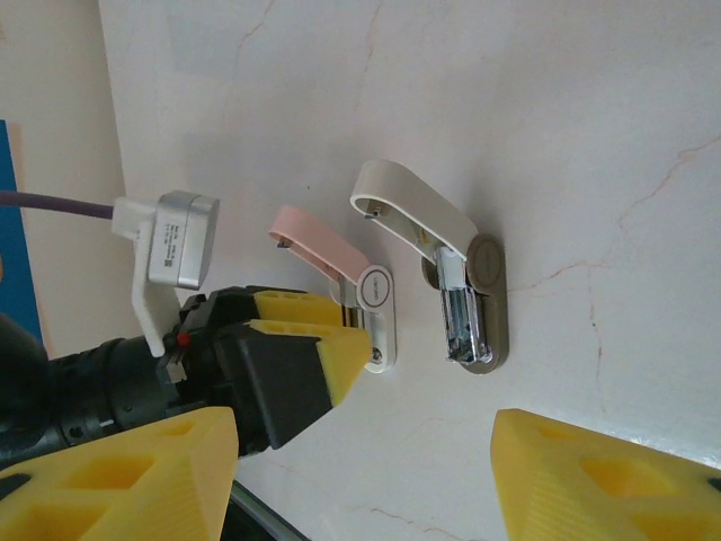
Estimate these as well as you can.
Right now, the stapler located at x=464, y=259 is 105 millimetres from the gripper tips.
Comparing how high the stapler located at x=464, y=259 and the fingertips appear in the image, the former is higher.
